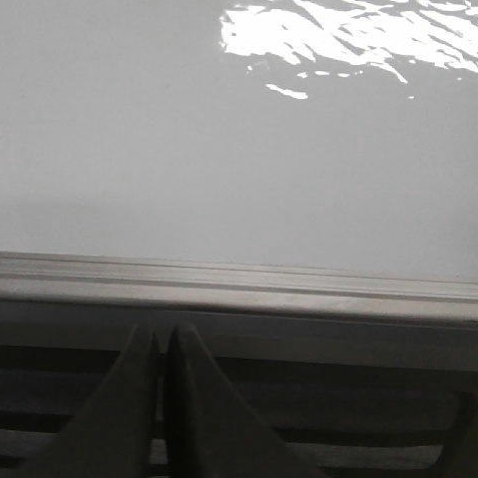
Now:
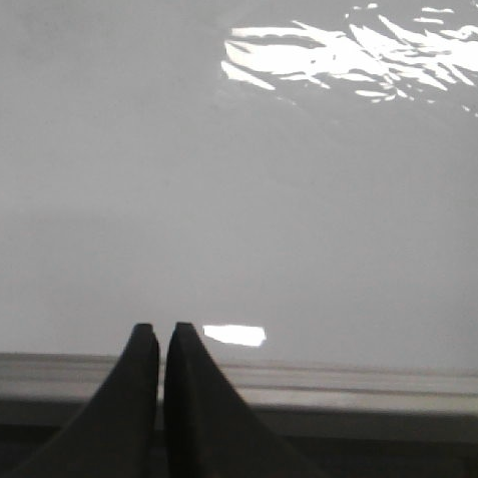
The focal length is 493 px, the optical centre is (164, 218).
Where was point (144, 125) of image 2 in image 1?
[146, 19]
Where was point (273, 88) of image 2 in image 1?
out of view
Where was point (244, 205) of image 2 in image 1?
[248, 106]
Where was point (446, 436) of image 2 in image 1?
[445, 341]
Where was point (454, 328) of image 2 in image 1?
[457, 234]
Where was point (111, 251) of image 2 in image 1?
[108, 150]
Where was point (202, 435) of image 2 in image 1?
on the gripper
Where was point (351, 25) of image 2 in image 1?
out of view
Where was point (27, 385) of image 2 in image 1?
[18, 283]
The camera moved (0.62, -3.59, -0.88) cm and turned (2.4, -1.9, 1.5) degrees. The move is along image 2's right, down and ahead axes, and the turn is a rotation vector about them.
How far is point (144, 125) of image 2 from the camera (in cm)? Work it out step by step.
In image 1: (146, 19)
Lens distortion: small
Without the rotation = (146, 19) rotated by (-2.4, 1.9, -1.5) degrees = (158, 43)
Disparity in y = 43 - 125 = -82 px
Pixels from centre = 43 - 218 = -175 px
Depth = (focal length * move down - pixels from centre * move ahead) / disparity = (493 * (-3.59) - (-175) * (-0.88)) / (-82) = (-1769.87 - 154) / (-82) = -1923.87 / (-82) = 23.5 cm
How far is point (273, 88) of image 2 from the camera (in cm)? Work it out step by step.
In image 1: out of view, so can't triangulate
Depth ~ 23.7 cm
